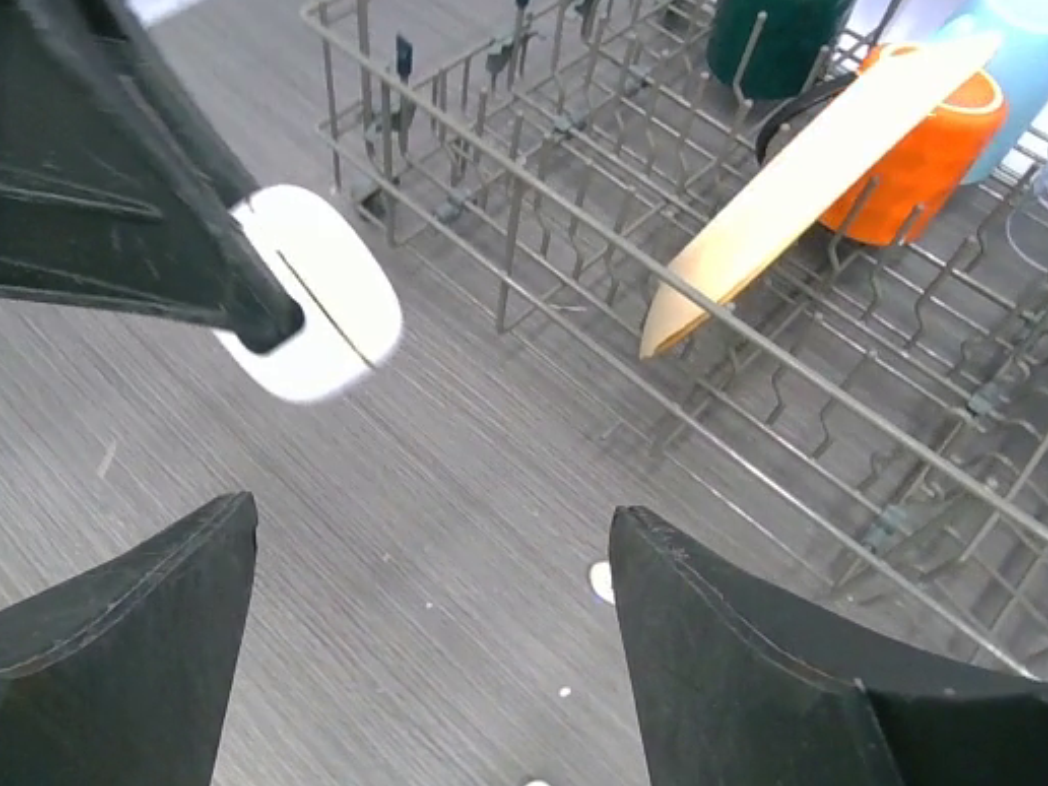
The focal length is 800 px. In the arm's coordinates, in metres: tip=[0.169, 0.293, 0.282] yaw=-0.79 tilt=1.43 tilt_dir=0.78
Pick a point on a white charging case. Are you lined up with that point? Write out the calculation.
White charging case: pixel (315, 254)
Spot straight below the gripper: (443, 766)
Offset right in the picture ≈ -0.029 m
Offset up in the picture ≈ 0.076 m
Picture right, in the arm's axes = (cos(yaw), sin(yaw)) = (cos(-0.79), sin(-0.79)) = (0.704, -0.710)
Picture up, in the arm's axes = (-sin(yaw), cos(yaw)) = (0.710, 0.704)
Move = offset right · picture right + offset up · picture up = -0.029 · (0.704, -0.710) + 0.076 · (0.710, 0.704) = (0.034, 0.074) m
Goal = tip + move = (0.169, 0.293) + (0.034, 0.074) = (0.203, 0.367) m
Length of the move = √(0.034² + 0.074²) = 0.081 m
Lined up (within 0.02 m)? 0.081 ≥ 0.02, so no
